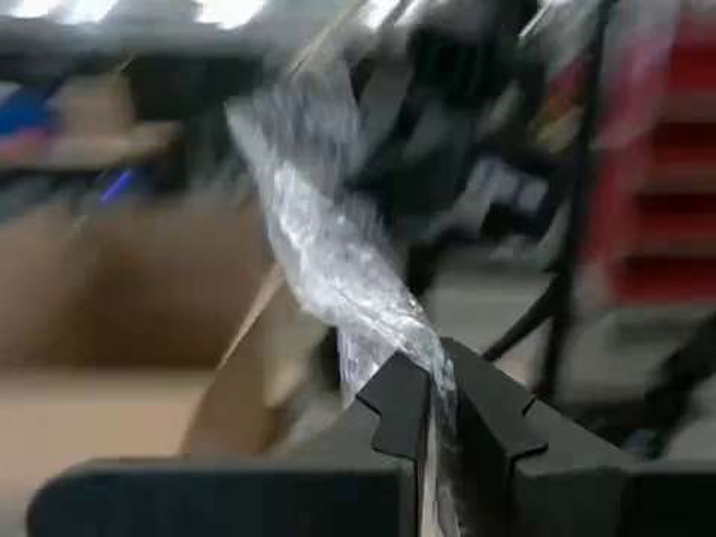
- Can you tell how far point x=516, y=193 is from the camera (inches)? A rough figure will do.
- Approximately 11 in.
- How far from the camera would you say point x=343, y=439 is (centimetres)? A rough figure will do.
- It's about 6 cm away.
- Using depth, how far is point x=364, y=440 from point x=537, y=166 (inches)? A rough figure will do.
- Around 10 in, point to point.
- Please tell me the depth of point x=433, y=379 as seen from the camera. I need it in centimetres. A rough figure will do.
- 9 cm.
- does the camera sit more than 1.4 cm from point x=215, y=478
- Yes
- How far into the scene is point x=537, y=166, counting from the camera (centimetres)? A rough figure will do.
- 27 cm or so.
